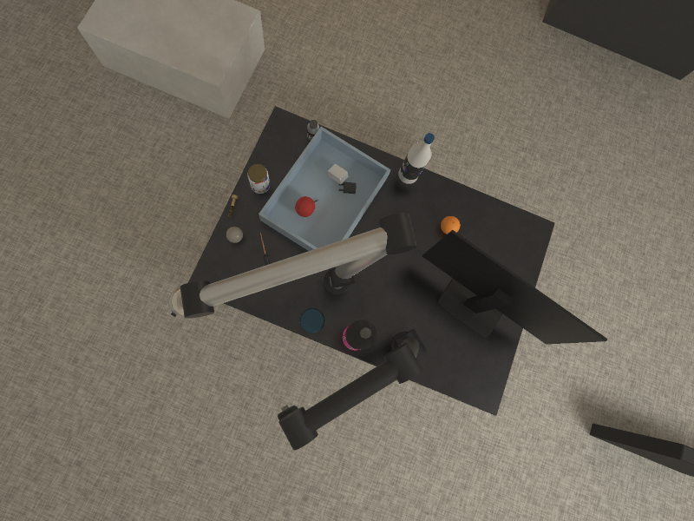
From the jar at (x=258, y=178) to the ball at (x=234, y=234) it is 0.21 meters.
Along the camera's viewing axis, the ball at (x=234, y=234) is 1.56 meters out.
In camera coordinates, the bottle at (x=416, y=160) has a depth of 1.54 meters.
